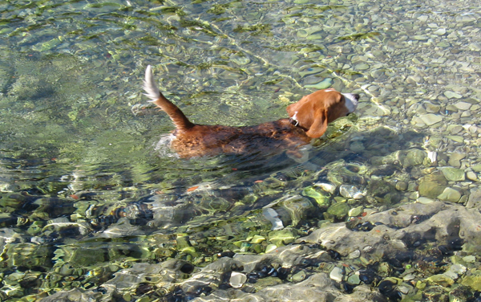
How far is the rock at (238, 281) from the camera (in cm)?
283.0
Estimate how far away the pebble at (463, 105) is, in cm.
504.7
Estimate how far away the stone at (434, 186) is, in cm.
388.7
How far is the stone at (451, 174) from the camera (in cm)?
403.1
